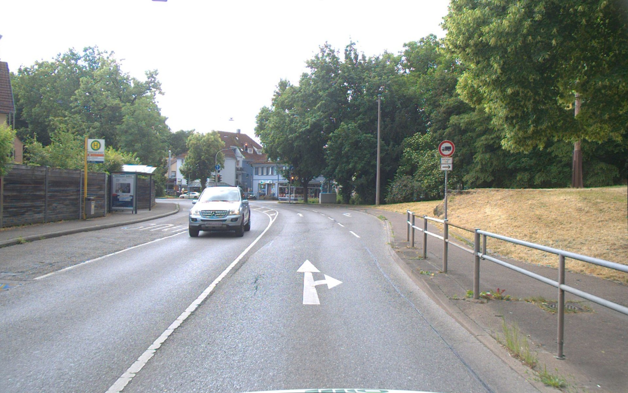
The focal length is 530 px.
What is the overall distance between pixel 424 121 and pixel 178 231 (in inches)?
1570

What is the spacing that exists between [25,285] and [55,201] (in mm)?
13129

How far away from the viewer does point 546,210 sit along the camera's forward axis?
19.6 metres

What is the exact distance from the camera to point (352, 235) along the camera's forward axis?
19570 millimetres

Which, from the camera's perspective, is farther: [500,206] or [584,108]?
[500,206]

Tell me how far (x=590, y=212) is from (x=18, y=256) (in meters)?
17.2

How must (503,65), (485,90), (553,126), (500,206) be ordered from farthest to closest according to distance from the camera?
(500,206)
(553,126)
(485,90)
(503,65)

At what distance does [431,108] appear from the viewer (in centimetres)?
5302

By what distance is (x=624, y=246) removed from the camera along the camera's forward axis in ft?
38.5

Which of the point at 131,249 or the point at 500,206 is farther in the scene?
the point at 500,206

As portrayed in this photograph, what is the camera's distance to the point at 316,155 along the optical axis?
6008 cm

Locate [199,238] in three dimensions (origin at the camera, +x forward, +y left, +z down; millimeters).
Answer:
(17926, 4083, 1471)

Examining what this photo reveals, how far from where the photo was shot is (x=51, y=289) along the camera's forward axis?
8.53 metres

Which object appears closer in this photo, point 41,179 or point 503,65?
point 503,65

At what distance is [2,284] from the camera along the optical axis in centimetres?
892

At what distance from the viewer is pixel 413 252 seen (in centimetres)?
1268

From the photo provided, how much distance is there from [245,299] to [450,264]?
4.74 meters

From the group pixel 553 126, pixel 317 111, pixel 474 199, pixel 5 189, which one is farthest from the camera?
pixel 317 111

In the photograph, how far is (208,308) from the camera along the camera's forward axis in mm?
7077

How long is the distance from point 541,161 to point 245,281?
3700 centimetres

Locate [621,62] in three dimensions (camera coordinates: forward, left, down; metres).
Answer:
(10.75, -6.17, -2.53)

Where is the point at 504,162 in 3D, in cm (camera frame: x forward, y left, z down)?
(4933, -1731, -269)

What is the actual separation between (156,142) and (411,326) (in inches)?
1502
